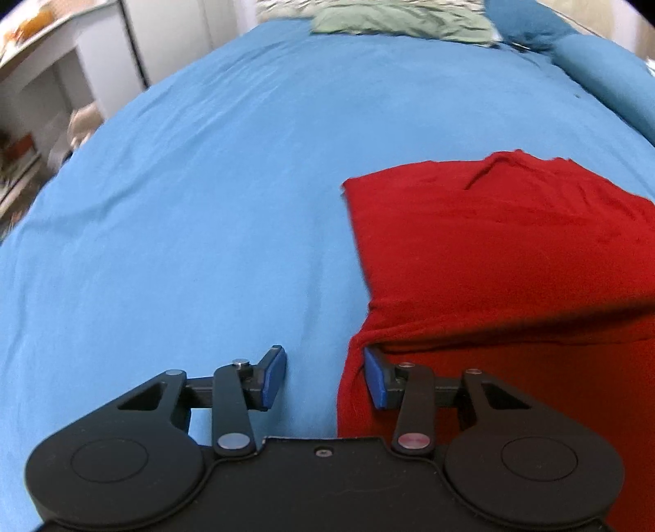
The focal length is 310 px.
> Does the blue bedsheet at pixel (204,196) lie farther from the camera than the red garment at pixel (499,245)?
Yes
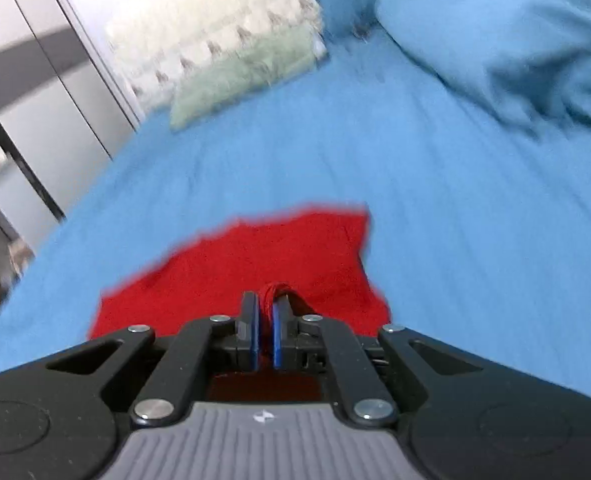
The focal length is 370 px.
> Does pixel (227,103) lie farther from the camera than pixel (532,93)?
Yes
